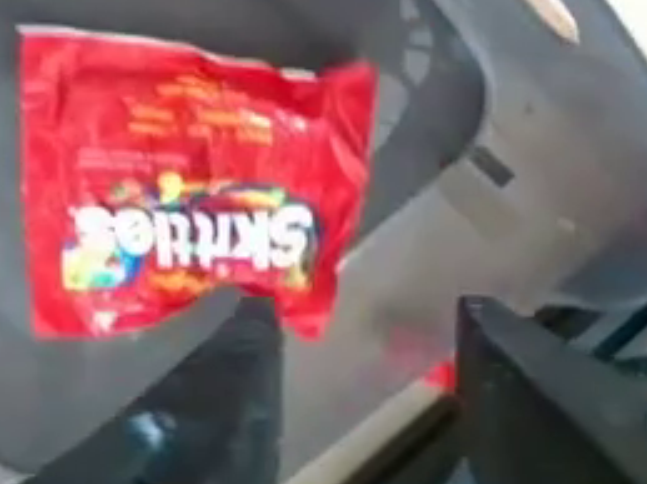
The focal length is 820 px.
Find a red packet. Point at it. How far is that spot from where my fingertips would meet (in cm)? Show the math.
Where the fingertips would meet: at (391, 343), depth ≈ 10.9 cm
Red packet: at (196, 148), depth ≈ 18.6 cm
Forward = object depth - fingertip depth = 18.6 - 10.9 = 7.7 cm
Right of the fingertips ≈ -3.7 cm
Down from the fingertips ≈ -3.1 cm
Straight-line distance = sqrt(forward^2 + right^2 + down^2) = sqrt(7.7^2 + (-3.7)^2 + (-3.1)^2) = 9.1 cm
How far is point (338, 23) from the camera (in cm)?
19.8
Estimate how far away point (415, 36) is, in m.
0.201
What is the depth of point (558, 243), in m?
0.226
